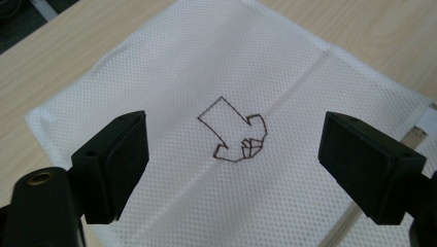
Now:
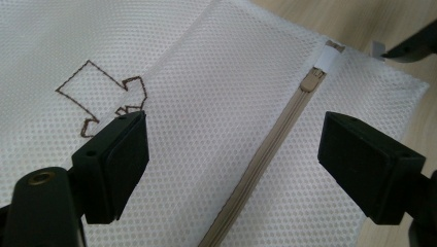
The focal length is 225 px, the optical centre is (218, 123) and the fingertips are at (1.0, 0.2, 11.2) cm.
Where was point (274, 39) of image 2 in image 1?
[377, 96]
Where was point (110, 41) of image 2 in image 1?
[238, 81]
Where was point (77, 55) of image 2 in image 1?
[212, 90]
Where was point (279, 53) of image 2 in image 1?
[382, 108]
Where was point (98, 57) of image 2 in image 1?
[229, 94]
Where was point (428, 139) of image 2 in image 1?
out of view
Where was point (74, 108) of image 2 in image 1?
[211, 134]
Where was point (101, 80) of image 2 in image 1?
[231, 114]
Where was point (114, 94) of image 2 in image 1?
[241, 127]
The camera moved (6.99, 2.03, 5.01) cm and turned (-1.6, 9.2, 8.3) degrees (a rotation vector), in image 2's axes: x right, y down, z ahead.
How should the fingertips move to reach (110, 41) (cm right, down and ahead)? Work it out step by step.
Same point in image 1: (238, 81)
Lens distortion: small
Corrected for the turn = (238, 81) rotated by (1.6, -9.2, -8.3) degrees = (195, 75)
Parallax in x = 195 - 110 = 85 px
Pixels from centre = 195 - 218 = -23 px
Depth = (focal length * move right - pixels from centre * move ahead) / parallax = (225 * 6.99 - (-23) * 5.01) / 85 = (1572.75 - (-115.23)) / 85 = 1687.98 / 85 = 19.9 cm
Right of the camera = (x - centre x) * depth / focal length = (110 - 218) * 19.9 / 225 = -9.6 cm
Down from the camera = (y - centre y) * depth / focal length = (41 - 123) * 19.9 / 225 = -7.3 cm
Offset = (right, down, depth) - fingertips = (-9.6, -7.3, 19.9) - (1.0, 0.2, 11.2) = (-10.6, -7.5, 8.7) cm
Would the fingertips close on that exact spot? no
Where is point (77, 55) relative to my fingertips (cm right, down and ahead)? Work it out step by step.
Same point in image 1: (212, 90)
Lens distortion: small
Corrected for the turn = (212, 90) rotated by (1.6, -9.2, -8.3) degrees = (170, 87)
Parallax in x = 170 - 77 = 93 px
Pixels from centre = 170 - 218 = -48 px
Depth = (focal length * move right - pixels from centre * move ahead) / parallax = (225 * 6.99 - (-48) * 5.01) / 93 = (1572.75 - (-240.48)) / 93 = 1813.23 / 93 = 19.5 cm
Right of the camera: about -12.4 cm
Down from the camera: about -6.0 cm
Offset = (right, down, depth) - fingertips = (-12.4, -6.0, 19.5) - (1.0, 0.2, 11.2) = (-13.4, -6.2, 8.3) cm
Would the fingertips close on that exact spot? no
